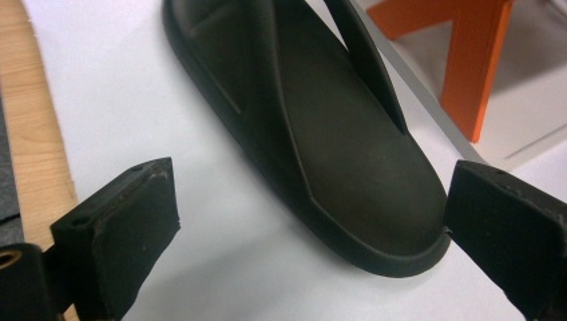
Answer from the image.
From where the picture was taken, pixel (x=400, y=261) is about fifteen centimetres away.
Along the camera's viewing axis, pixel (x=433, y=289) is seventeen centimetres out.
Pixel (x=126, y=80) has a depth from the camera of twenty centimetres.
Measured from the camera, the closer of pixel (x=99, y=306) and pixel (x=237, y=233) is pixel (x=99, y=306).
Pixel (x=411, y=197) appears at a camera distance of seventeen centimetres.
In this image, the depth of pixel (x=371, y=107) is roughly nineteen centimetres.
